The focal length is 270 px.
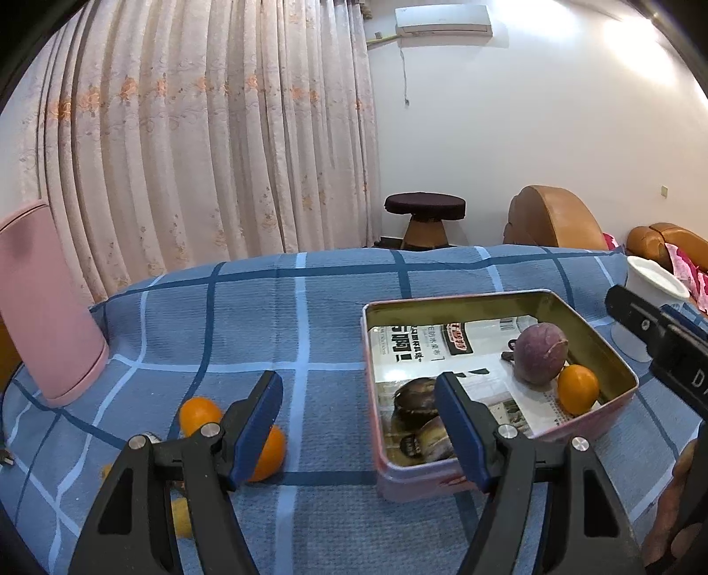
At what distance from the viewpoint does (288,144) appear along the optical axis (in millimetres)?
1256

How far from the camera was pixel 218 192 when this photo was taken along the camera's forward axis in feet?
3.29

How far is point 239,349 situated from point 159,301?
13.2 cm

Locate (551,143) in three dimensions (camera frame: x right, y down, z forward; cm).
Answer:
(162.6, -134.3, 153.6)

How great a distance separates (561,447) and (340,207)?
200.2cm

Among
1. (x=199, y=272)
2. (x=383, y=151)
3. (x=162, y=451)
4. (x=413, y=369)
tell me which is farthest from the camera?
(x=383, y=151)

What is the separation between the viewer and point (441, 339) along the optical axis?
0.24 meters

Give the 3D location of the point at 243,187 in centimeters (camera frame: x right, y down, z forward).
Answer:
(-52.5, -54.4, 110.8)

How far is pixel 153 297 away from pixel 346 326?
0.24m

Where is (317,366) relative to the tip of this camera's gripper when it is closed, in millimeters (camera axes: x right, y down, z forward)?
(-33, 18, 100)

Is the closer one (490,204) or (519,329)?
(519,329)

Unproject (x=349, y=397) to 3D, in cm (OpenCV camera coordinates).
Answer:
(-0.5, 7.1, 20.2)

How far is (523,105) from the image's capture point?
1.46m

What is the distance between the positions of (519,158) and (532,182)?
0.23 metres

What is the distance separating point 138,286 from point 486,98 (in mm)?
2525

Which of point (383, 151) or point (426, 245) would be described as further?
point (383, 151)

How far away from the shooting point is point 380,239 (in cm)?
256.7

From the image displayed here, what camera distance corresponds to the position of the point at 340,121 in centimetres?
164.5

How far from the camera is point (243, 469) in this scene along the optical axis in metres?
0.07

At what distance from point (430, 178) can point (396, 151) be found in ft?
1.27

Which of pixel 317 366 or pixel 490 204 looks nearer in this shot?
pixel 317 366

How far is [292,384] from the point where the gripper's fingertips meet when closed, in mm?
101

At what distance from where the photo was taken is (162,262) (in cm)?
81.1

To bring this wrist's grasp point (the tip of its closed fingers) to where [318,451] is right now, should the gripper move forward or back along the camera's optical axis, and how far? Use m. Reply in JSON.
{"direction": "forward", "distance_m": 0.029}

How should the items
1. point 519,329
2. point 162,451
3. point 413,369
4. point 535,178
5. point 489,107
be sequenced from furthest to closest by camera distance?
1. point 535,178
2. point 489,107
3. point 519,329
4. point 413,369
5. point 162,451

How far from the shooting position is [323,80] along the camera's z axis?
137.1 cm

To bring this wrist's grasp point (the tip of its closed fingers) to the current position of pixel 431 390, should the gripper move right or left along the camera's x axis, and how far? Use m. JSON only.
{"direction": "right", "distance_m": 0.049}
